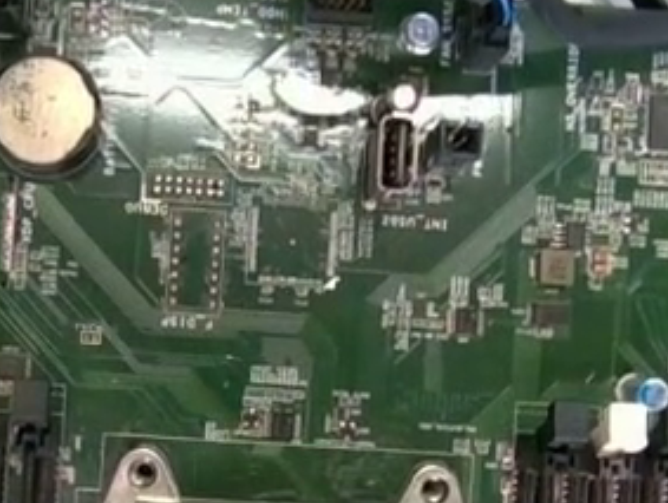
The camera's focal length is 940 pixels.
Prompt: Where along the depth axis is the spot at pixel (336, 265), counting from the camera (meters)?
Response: Its depth is about 0.18 m.

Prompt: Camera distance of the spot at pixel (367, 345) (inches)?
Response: Roughly 7 in.

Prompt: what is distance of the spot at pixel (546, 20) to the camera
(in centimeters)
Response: Looks like 18 cm.

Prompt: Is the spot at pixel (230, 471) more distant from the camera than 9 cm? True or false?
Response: true

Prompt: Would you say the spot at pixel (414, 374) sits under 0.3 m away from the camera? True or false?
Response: true

